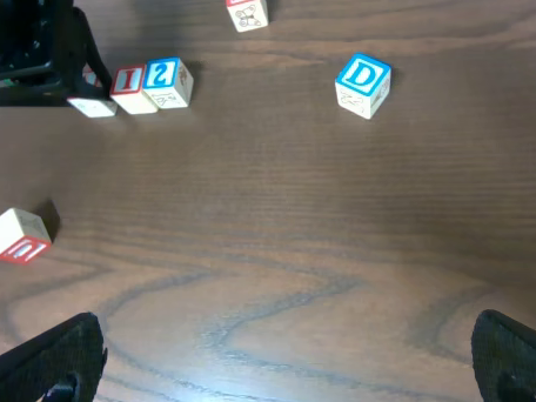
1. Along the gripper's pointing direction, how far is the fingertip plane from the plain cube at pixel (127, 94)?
Roughly 25.0 centimetres ahead of the tips.
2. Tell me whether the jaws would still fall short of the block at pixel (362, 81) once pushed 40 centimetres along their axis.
No.
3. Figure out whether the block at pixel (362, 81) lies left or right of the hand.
It's right for the block at pixel (362, 81).
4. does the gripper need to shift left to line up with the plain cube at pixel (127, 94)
Yes.
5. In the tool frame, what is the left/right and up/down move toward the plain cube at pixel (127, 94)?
Shift 13.0 centimetres to the left and 2.2 centimetres up.
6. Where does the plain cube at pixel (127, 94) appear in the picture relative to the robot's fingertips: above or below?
The plain cube at pixel (127, 94) appears above the robot's fingertips in the picture.
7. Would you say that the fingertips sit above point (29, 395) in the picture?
Yes.
